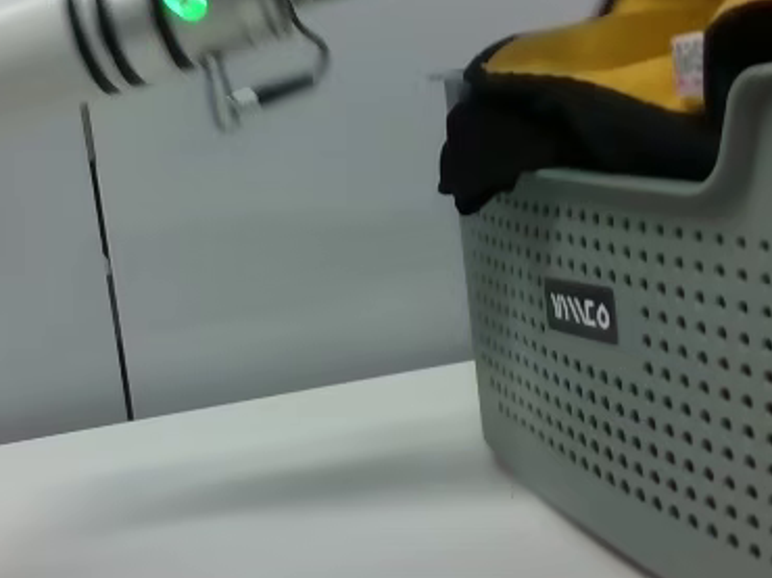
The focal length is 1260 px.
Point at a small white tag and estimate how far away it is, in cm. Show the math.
Location: (693, 67)
Endpoints: (688, 34), (688, 99)
Size in the image = 99 - 34 = 65 px
True size ≈ 2.4 cm
Distance = focal length * true size / size in the image = 1260 * 2.4 / 65 = 46.5 cm
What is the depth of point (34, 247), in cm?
82.0
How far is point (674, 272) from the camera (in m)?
0.431
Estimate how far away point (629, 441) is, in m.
0.484
